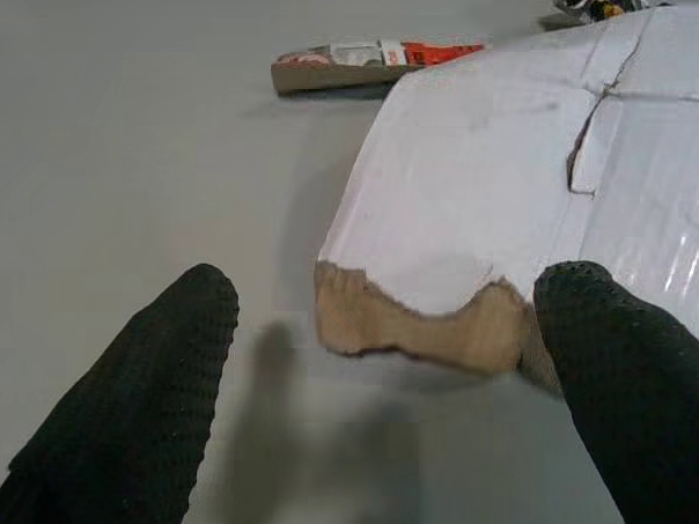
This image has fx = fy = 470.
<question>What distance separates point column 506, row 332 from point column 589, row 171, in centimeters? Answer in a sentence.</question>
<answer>The segment joining point column 506, row 332 and point column 589, row 171 has a length of 5.7 cm.</answer>
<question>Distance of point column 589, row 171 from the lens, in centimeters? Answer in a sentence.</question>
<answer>From the viewpoint of this photo, point column 589, row 171 is 14.6 cm away.</answer>
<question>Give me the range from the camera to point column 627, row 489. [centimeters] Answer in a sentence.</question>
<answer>From where the picture was taken, point column 627, row 489 is about 6.9 cm away.</answer>
